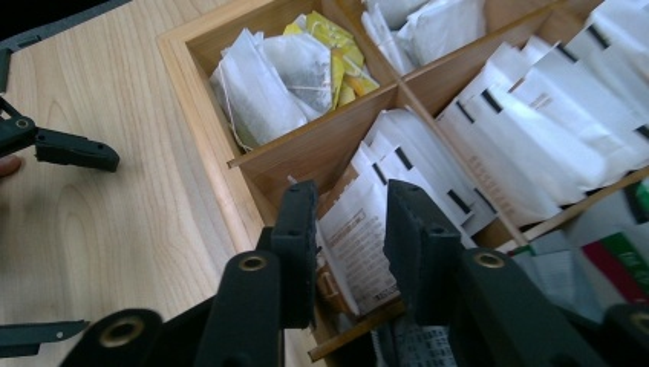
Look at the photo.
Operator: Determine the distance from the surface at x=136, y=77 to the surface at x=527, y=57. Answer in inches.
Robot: In the real scene, the surface at x=136, y=77 and the surface at x=527, y=57 are separated by 9.8 in, point to point.
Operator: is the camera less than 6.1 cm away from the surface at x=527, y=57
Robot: no
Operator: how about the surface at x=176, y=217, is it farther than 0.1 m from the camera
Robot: yes
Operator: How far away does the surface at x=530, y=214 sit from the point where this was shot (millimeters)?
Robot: The surface at x=530, y=214 sits 104 mm from the camera.
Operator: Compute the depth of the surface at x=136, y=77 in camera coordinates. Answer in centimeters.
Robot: The camera sees the surface at x=136, y=77 at a depth of 24.6 cm.
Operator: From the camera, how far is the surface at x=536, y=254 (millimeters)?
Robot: From the viewpoint of this photo, the surface at x=536, y=254 is 91 mm away.
